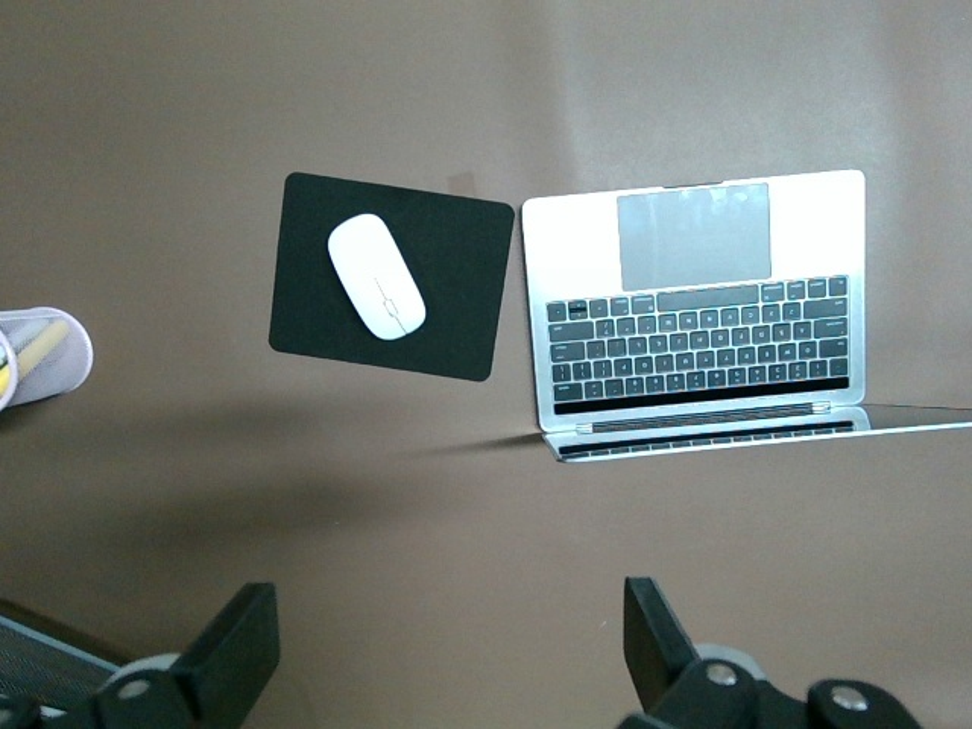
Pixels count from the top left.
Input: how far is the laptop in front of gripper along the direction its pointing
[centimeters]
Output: 37.3
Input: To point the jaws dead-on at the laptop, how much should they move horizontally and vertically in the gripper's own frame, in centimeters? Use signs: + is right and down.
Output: [19.4, -8.4]
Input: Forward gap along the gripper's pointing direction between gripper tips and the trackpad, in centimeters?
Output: 37.0
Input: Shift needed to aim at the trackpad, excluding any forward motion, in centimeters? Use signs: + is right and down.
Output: [18.9, -15.0]
